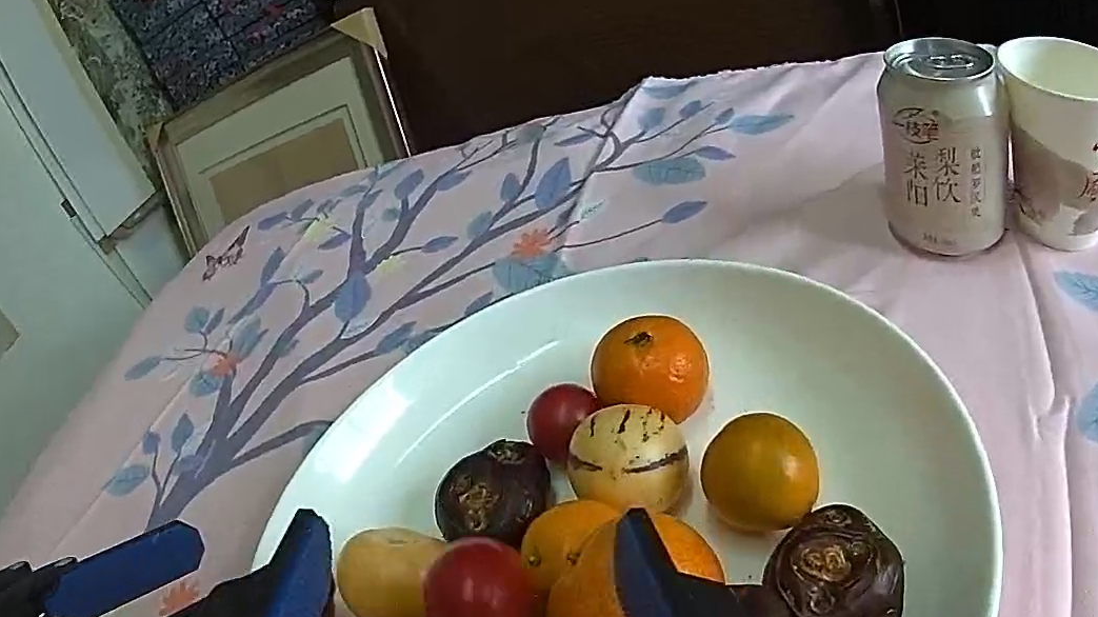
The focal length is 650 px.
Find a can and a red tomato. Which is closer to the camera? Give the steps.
Can: at (941, 100), depth ≈ 19.8 cm
Red tomato: at (479, 595), depth ≈ 15.9 cm
Compare the depths: 15.9 < 19.8
Answer: red tomato
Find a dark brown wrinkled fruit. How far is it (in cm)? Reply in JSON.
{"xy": [836, 571], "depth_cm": 15.1}
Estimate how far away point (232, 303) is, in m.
0.517
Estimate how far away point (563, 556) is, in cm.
18.0
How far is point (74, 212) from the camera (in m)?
1.224
